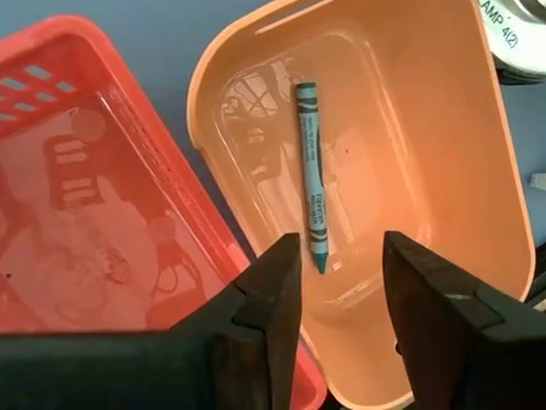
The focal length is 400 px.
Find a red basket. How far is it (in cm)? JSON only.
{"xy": [26, 192], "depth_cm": 14.8}
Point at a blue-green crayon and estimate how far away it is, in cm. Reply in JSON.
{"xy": [310, 172], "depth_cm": 17.9}
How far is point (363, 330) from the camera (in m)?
0.195
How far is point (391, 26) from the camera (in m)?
0.161
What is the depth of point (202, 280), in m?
0.179
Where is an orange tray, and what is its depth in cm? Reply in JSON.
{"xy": [450, 155], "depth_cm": 17.8}
